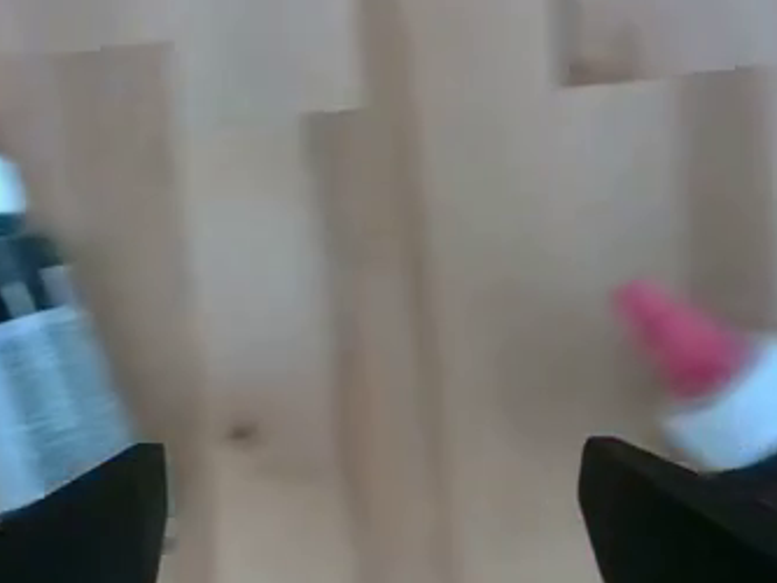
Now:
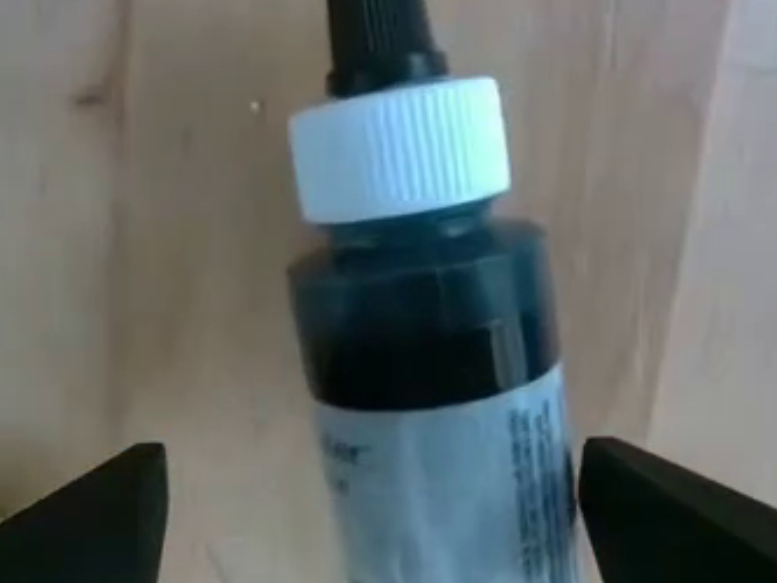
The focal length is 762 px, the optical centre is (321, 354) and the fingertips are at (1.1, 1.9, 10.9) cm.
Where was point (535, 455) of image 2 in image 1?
[47, 355]
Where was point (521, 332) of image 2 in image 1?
[26, 282]
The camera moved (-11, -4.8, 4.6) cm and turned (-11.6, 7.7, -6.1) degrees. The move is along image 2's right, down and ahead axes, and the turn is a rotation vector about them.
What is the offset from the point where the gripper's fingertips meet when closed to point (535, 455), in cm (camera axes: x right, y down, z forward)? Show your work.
In image 1: (47, 355)
Lens distortion: small
With the camera's turn undone = (47, 355) rotated by (11.6, -7.7, 6.1) degrees = (-74, 156)
Disparity in x = -74 − 535 = -609 px
Pixels from centre = -74 − 321 = -395 px
Depth = (focal length × move right − pixels from centre × move ahead) ÷ disparity = (762 × (-11) − (-395) × 4.6) ÷ (-609) = (-8382 − (-1817)) ÷ (-609) = -6565 ÷ (-609) = 10.8 cm
Right of the camera = (x − centre x) × depth ÷ focal length = (535 − 321) × 10.8 ÷ 762 = 3.0 cm
Down from the camera = (y − centre y) × depth ÷ focal length = (455 − 354) × 10.8 ÷ 762 = 1.4 cm
From the fingertips = (right, down, depth) − fingertips = (3.0, 1.4, 10.8) − (1.1, 1.9, 10.9) = (1.9, -0.5, -0.1) cm
Between the fingers? yes
